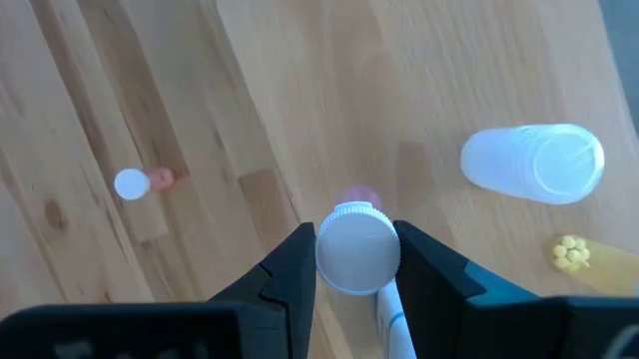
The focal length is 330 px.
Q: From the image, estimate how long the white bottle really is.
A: ~66 millimetres.
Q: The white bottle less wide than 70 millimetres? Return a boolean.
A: True
